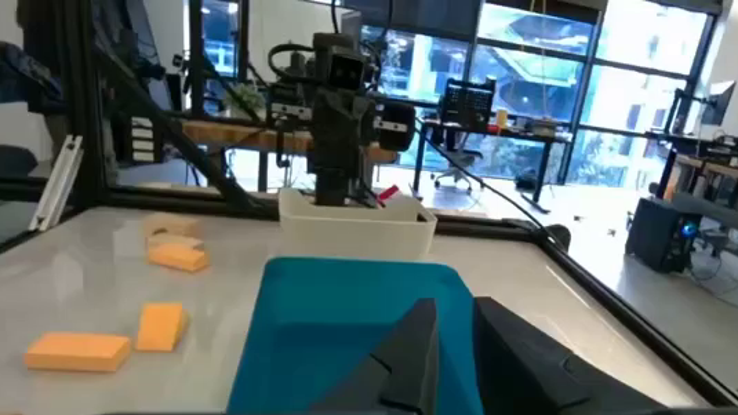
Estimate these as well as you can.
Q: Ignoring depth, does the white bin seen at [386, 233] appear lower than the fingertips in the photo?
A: No.
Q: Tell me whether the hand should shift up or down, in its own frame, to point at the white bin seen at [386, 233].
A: In the tool frame, the vertical direction toward the white bin seen at [386, 233] is down.
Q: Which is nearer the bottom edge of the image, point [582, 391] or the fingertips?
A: Point [582, 391] is nearer the bottom of the image than the fingertips.
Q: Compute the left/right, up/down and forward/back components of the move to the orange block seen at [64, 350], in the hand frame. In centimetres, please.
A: The move is 28 centimeters to the left, 14 centimeters down and 19 centimeters forward.
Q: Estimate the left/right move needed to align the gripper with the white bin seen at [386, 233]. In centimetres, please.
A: Maybe 5 centimeters to the left.
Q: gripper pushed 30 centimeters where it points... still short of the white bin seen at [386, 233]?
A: Yes.
